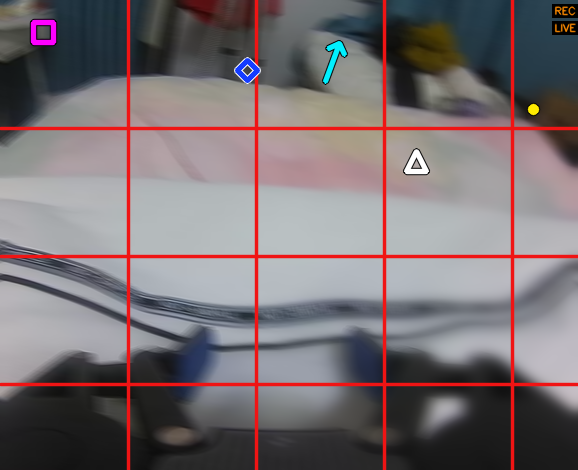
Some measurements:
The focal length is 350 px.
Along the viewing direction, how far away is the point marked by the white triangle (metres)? 0.475 metres
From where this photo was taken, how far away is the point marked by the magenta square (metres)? 1.072 metres
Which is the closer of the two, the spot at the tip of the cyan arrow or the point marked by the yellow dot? the spot at the tip of the cyan arrow
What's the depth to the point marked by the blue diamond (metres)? 1.437 metres
